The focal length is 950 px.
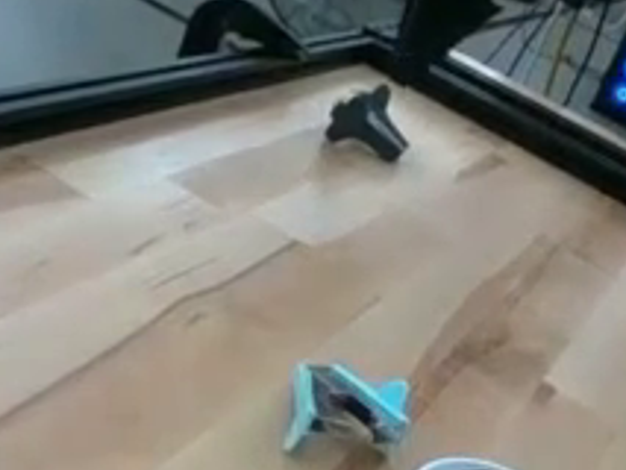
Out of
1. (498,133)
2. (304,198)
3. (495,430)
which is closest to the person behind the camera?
(495,430)

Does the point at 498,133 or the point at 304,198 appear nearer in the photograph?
the point at 304,198

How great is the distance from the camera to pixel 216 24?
75.2 centimetres

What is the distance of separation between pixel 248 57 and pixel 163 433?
1.347 feet

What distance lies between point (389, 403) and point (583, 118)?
506 millimetres

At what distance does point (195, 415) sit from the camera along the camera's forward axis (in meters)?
0.341

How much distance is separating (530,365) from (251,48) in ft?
1.260

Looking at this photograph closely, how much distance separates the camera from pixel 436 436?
0.374 metres

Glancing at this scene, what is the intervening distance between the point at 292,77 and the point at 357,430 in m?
0.389

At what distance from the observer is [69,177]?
0.454m

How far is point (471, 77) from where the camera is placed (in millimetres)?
810

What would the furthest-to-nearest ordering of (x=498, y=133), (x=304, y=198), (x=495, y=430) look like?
1. (x=498, y=133)
2. (x=304, y=198)
3. (x=495, y=430)

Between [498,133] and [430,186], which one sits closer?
[430,186]

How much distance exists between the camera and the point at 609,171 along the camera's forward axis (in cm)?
72.8

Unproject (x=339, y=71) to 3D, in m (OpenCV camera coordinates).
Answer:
(0.023, -0.124, 0.757)

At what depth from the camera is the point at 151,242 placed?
1.407 ft

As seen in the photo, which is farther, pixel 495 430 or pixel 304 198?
pixel 304 198

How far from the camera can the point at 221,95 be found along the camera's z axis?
0.626 m

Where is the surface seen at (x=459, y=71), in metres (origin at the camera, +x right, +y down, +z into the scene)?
(0.125, -0.135, 0.812)

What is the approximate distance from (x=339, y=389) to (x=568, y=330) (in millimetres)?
177

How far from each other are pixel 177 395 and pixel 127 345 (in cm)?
3.1

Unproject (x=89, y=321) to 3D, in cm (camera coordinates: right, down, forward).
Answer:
(-8.2, 3.3, 37.0)

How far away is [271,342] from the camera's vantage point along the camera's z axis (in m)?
0.392
